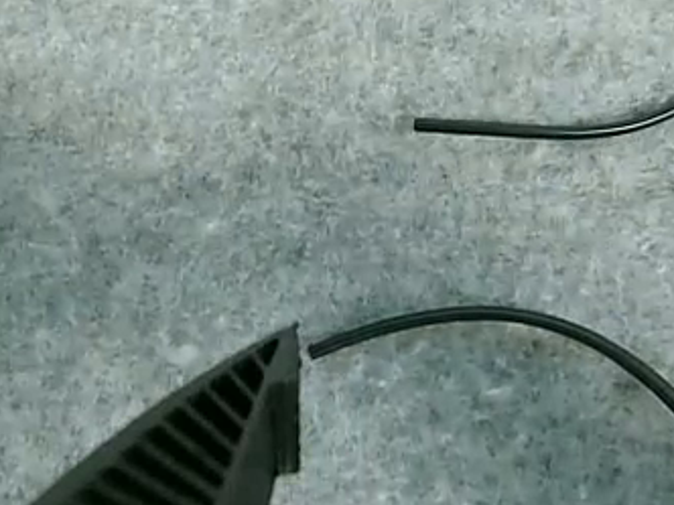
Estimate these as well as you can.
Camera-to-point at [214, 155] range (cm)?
The depth is 23.5 cm.
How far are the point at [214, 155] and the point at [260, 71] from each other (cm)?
Just about 2.5 cm.
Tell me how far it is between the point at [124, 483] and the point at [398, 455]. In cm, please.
~12.4 cm
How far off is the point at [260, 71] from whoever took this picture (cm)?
The camera is 23.8 cm from the point at [260, 71].
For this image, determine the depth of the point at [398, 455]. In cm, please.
Somewhere near 21.5 cm.
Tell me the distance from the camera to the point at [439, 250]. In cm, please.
About 22.4 cm.
